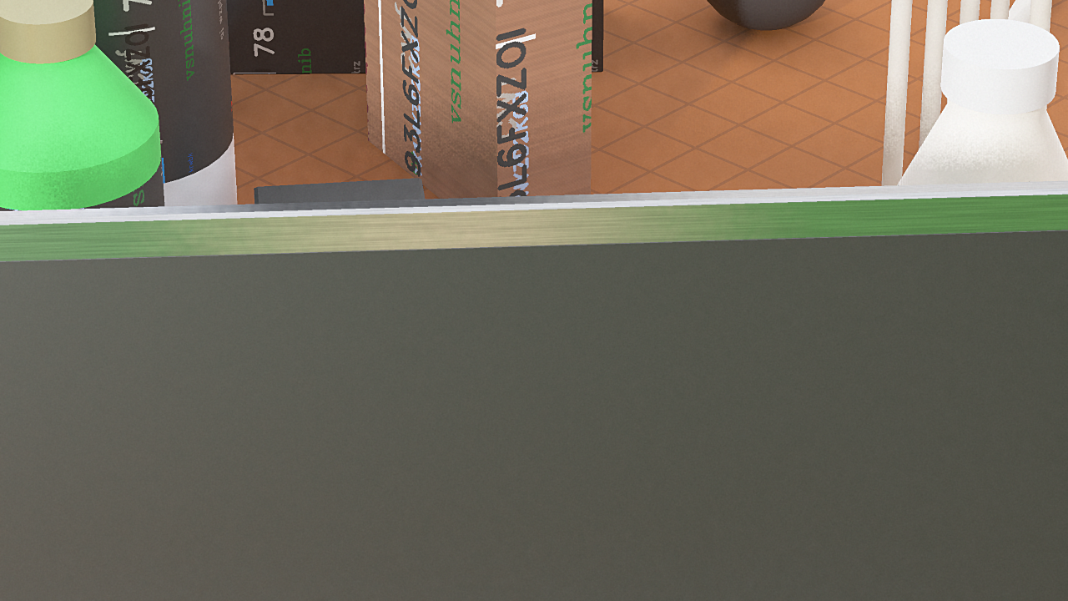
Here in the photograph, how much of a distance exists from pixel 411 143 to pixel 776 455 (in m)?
0.478

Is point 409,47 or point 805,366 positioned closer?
point 805,366

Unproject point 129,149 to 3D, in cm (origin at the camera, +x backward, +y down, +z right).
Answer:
(-101.9, -4.6, -12.2)

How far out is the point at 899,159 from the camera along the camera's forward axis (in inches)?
44.54

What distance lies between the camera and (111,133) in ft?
3.334

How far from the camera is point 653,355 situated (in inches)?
28.55

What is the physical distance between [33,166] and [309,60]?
27.3 centimetres

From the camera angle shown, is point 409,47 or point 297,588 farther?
point 409,47

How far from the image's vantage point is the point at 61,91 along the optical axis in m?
1.011

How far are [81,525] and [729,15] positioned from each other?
0.605m

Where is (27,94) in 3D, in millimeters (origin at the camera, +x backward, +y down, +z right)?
(-1011, -62, -152)

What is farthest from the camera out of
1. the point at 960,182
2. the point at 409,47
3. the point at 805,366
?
the point at 409,47

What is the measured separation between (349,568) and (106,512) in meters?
0.054

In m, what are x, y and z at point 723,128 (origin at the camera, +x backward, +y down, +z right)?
(-1.233, -0.063, 0.070)

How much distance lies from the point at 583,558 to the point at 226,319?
9.5 centimetres

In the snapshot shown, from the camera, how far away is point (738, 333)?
72.5cm

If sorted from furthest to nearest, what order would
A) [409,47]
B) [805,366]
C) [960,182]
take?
[409,47] → [960,182] → [805,366]

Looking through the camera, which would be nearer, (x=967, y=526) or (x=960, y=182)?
(x=967, y=526)

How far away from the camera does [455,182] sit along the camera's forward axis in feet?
3.842

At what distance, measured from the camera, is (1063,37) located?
51.07 inches

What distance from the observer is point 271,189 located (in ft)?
3.682

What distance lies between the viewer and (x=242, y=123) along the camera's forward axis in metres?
1.238
